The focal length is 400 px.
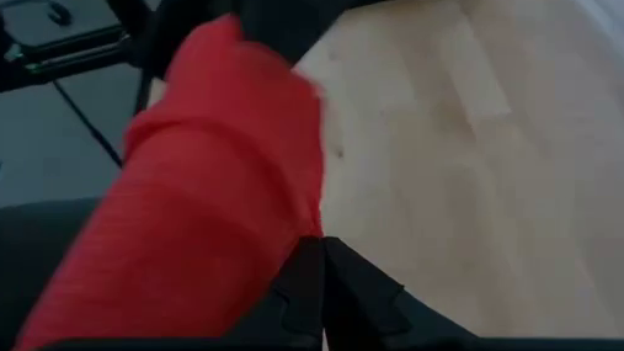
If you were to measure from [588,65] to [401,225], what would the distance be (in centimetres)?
26.7

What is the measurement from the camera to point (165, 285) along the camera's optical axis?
3.18 inches

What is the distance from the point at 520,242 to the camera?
349 mm

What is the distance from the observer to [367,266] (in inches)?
3.36

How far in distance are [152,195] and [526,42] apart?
1.631 feet

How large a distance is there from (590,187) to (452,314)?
0.17 m

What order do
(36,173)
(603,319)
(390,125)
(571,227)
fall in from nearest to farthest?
(603,319)
(571,227)
(390,125)
(36,173)

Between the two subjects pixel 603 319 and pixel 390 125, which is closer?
pixel 603 319

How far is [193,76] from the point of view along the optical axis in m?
0.11

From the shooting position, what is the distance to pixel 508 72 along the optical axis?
0.45 metres

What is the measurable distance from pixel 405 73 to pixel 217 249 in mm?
430

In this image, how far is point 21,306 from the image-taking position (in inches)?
22.86

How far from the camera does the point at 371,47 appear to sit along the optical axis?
0.51 meters

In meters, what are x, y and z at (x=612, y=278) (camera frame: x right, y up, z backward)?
(0.231, -0.080, -0.322)

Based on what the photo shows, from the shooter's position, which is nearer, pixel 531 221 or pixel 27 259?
pixel 531 221

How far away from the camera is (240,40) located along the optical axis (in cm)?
11.5

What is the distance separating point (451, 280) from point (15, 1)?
115.23 inches

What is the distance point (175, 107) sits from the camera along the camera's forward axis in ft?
0.34

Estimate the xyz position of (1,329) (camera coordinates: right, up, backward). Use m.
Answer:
(-0.476, -0.236, -0.569)

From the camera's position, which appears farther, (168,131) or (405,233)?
(405,233)

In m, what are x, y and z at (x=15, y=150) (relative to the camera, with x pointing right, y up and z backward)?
(-1.271, 0.106, -1.617)

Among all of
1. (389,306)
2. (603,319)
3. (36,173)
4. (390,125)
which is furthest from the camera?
(36,173)

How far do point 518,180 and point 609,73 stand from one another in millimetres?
163
